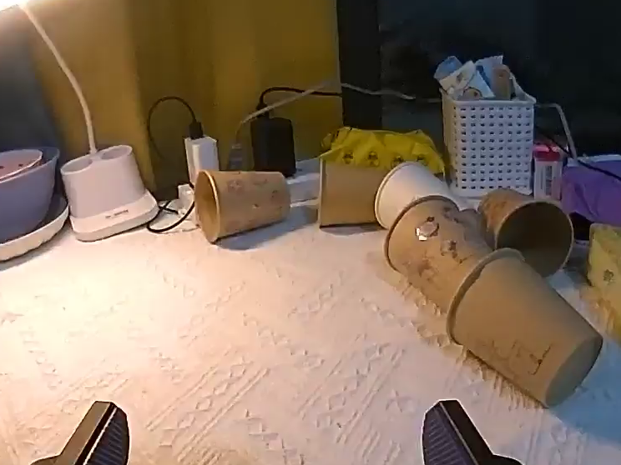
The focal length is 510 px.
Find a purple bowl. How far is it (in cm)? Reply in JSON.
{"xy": [6, 209], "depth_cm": 50.3}
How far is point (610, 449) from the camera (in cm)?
23.3
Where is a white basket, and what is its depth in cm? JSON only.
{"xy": [488, 133], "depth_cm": 52.4}
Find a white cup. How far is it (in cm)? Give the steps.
Position in the image: (409, 182)
Opposite edges: (374, 205), (437, 177)
Size in the image = √((437 - 374)² + (205 - 177)²) = 69 px
Physical size ≈ 6.4 cm
Depth = focal length · physical size / size in the image = 510 · 6.4 / 69 = 47.3 cm
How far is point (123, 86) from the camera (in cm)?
55.3
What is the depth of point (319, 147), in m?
0.644
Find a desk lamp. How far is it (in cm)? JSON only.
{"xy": [103, 186], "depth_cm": 57.6}
